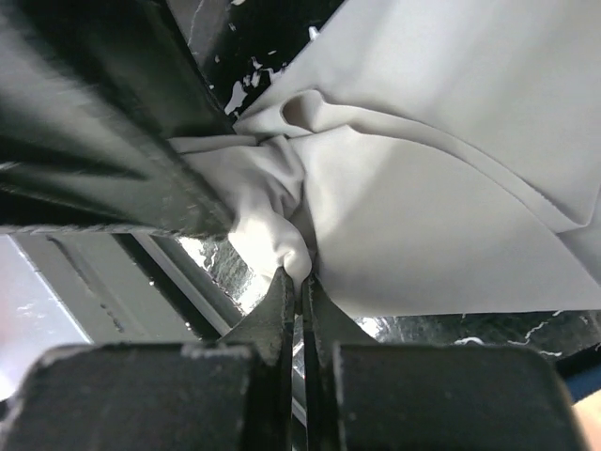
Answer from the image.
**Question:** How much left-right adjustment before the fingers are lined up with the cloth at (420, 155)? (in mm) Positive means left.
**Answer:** -38

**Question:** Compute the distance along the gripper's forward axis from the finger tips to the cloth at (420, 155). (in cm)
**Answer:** 0.9

